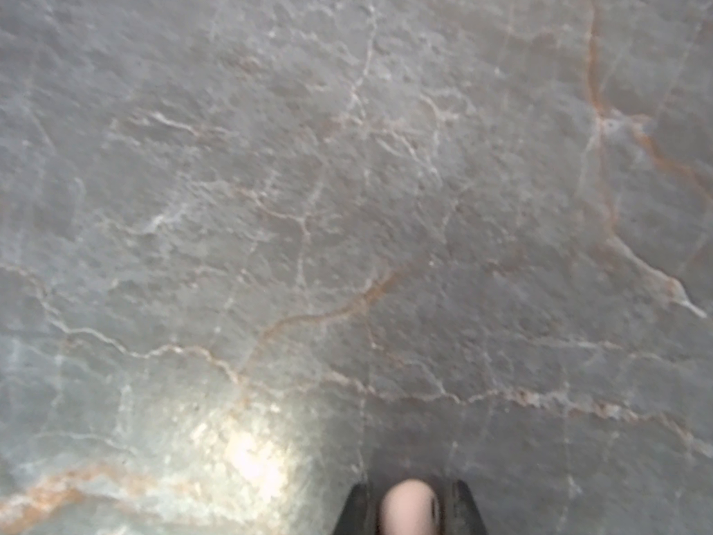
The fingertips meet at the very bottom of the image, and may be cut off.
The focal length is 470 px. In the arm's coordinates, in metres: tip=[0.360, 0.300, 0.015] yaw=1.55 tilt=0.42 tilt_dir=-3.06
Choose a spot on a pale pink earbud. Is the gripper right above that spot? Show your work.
Pale pink earbud: at (409, 509)
Going straight down, the gripper lands at: (400, 510)
Gap right in the image: about 0.001 m
Gap up in the image: about 0.001 m
Image right, in the arm's axes = (cos(yaw), sin(yaw)) = (cos(1.55), sin(1.55)) = (0.021, 1.000)
Image up, in the arm's axes = (-sin(yaw), cos(yaw)) = (-1.000, 0.021)
Move = gap right * image right + gap up * image up = 0.001 * (0.021, 1.000) + 0.001 * (-1.000, 0.021) = (-0.001, 0.001) m
Goal = tip + move = (0.360, 0.300) + (-0.001, 0.001) = (0.359, 0.301) m
Distance to move = sqrt((-0.001)^2 + 0.001^2) = 0.001 m
Lined up (within 0.02 m)? 0.001 < 0.02, so yes
